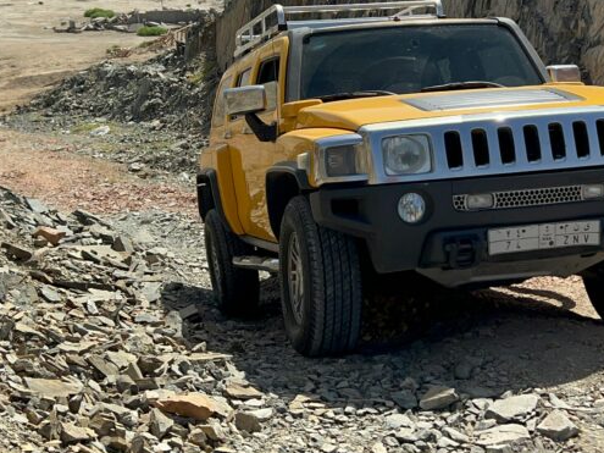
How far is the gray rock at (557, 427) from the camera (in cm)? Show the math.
Endpoints: (535, 428), (578, 429)
Real size ≈ 20.2 cm
Size in pixels = √((578 - 535)² + (429 - 428)²) = 43 px
Focal length ≈ 1220 px
Depth = focal length · real size / size in pixels = 1220 · 20.2 / 43 = 573.1 cm
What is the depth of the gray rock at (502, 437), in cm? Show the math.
Endpoints: (475, 439), (529, 431)
Real size ≈ 25.2 cm
Size in pixels = √((529 - 475)² + (439 - 431)²) = 55 px
Depth = focal length · real size / size in pixels = 1220 · 25.2 / 55 = 559.0 cm
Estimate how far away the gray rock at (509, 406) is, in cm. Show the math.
Endpoints: (485, 411), (539, 405)
Real size ≈ 26.1 cm
Size in pixels = √((539 - 485)² + (411 - 405)²) = 54 px
Depth = focal length · real size / size in pixels = 1220 · 26.1 / 54 = 589.7 cm
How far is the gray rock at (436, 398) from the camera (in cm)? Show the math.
Endpoints: (418, 399), (459, 396)
Real size ≈ 20.3 cm
Size in pixels = √((459 - 418)² + (399 - 396)²) = 41 px
Depth = focal length · real size / size in pixels = 1220 · 20.3 / 41 = 604.0 cm
